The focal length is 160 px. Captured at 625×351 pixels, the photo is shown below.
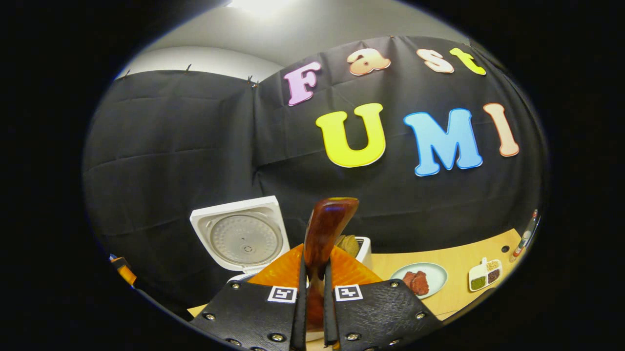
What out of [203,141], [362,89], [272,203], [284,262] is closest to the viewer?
[284,262]

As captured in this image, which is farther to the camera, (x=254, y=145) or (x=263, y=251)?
(x=254, y=145)

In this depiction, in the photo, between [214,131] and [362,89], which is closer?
[362,89]

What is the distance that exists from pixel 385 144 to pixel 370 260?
0.550 m

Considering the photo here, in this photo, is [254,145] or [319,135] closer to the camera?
[319,135]

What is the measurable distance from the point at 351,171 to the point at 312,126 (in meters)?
0.342

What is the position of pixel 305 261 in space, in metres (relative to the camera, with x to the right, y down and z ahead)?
(-0.006, 0.068, 0.098)

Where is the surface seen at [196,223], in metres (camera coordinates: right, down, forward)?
(-0.281, 0.122, 0.282)

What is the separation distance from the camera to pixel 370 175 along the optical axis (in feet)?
2.257

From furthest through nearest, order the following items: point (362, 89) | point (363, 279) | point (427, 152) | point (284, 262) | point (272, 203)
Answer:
1. point (362, 89)
2. point (427, 152)
3. point (272, 203)
4. point (284, 262)
5. point (363, 279)

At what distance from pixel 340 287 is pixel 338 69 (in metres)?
1.002

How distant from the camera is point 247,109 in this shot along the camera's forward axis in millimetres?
1005

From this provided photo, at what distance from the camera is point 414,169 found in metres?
0.586

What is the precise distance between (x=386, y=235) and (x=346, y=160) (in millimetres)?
463

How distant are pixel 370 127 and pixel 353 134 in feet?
0.300

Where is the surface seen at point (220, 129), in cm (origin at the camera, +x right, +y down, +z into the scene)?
(-64.5, -38.3, 90.0)

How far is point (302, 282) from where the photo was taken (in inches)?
2.96

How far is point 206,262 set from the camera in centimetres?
75.6

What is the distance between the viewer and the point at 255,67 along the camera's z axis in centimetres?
144.3

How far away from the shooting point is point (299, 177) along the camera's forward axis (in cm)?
85.6

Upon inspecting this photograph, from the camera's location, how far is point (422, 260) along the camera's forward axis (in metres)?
0.418

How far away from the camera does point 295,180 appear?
2.849 ft

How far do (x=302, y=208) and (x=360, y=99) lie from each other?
71.9 cm
